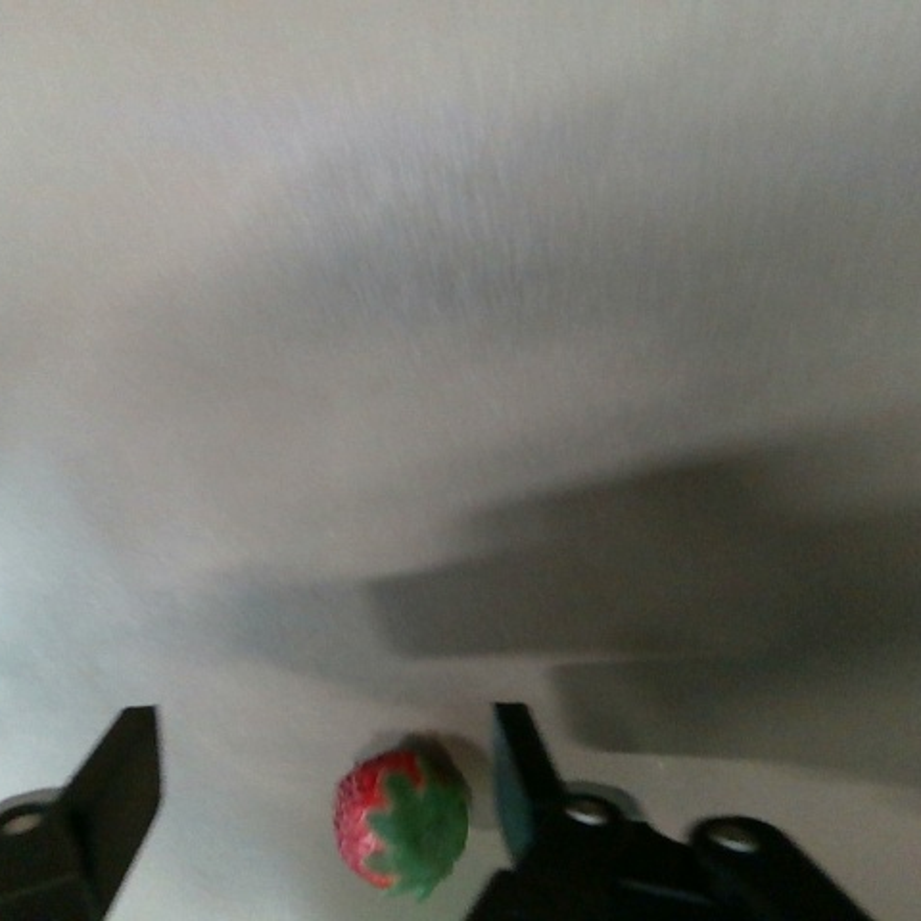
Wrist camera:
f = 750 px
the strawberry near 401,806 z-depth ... 0.178 m
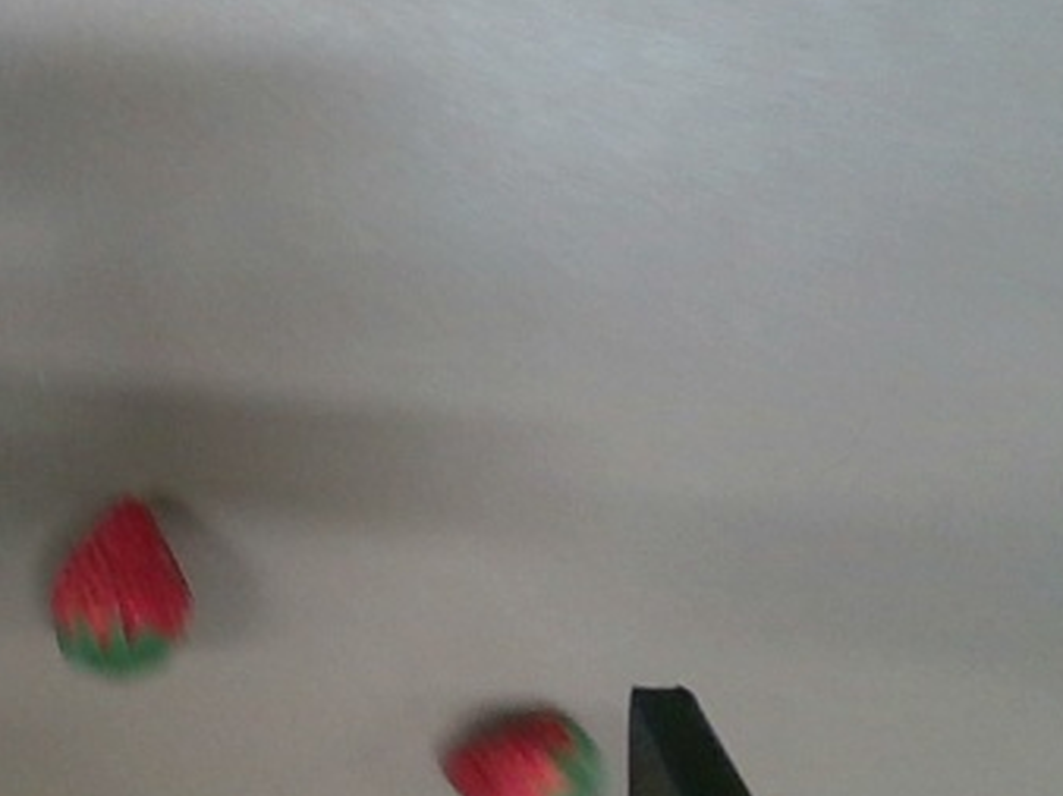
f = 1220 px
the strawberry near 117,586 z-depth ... 0.270 m
